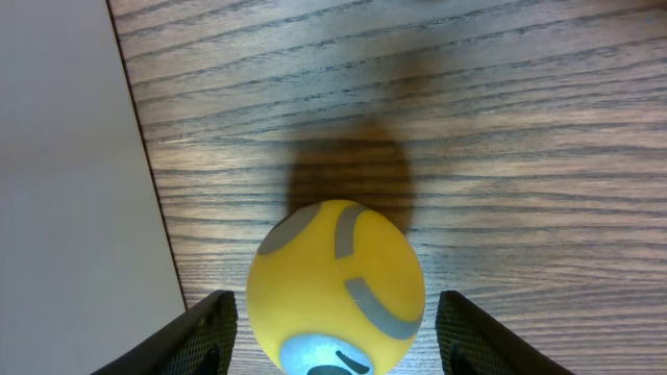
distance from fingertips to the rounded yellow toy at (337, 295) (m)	0.013
